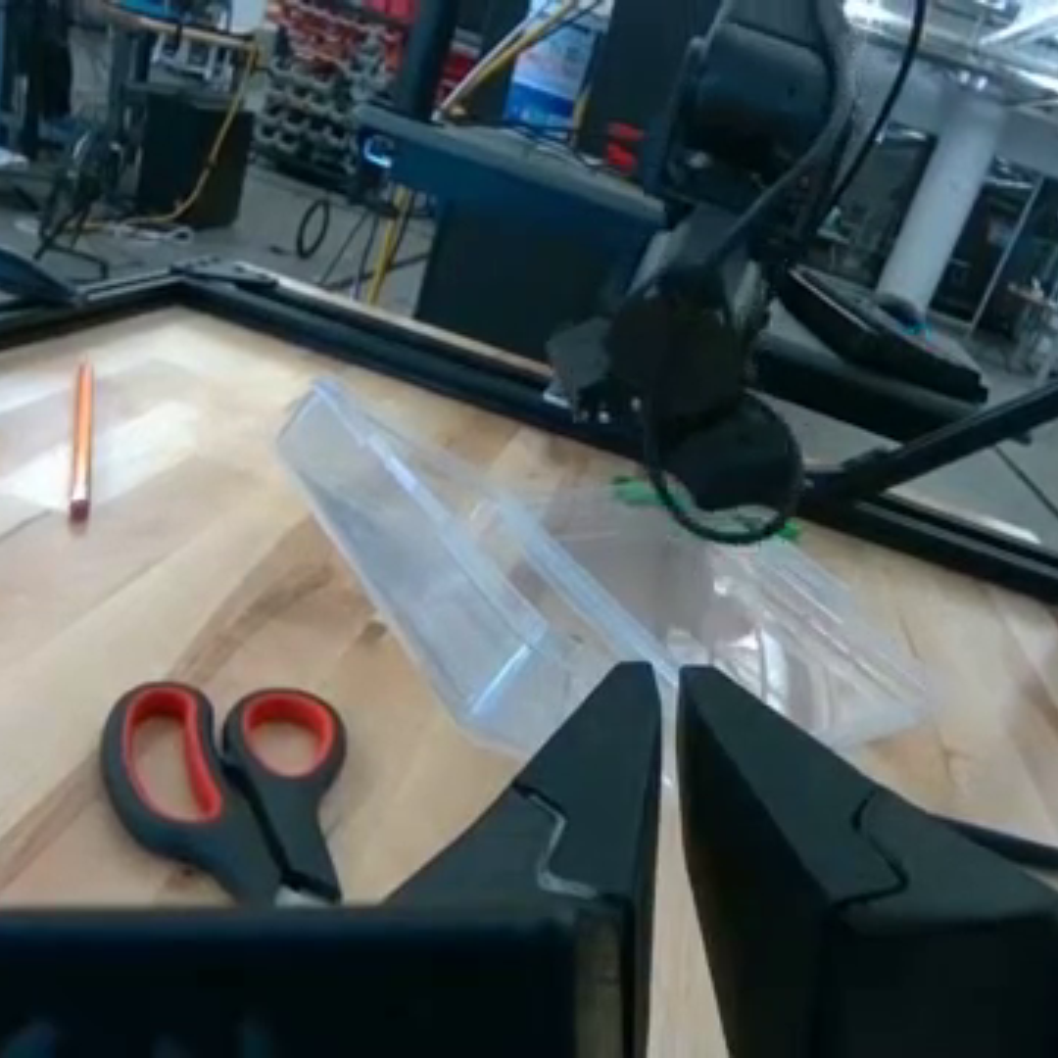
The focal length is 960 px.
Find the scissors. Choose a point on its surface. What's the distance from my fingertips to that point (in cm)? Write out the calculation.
Where the fingertips would meet: pixel (669, 705), depth ≈ 11.0 cm
Scissors: pixel (251, 841), depth ≈ 26.7 cm
Ahead = object depth - fingertip depth = 26.7 - 11.0 = 15.7 cm
Right of the fingertips ≈ -10.3 cm
Down from the fingertips ≈ 6.6 cm
Distance = sqrt(ahead^2 + right^2 + down^2) = sqrt(15.7^2 + (-10.3)^2 + 6.6^2) = 19.9 cm
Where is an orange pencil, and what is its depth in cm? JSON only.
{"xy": [86, 380], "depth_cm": 52.3}
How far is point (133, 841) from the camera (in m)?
0.263
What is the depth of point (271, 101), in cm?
493.1
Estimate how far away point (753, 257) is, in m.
0.436
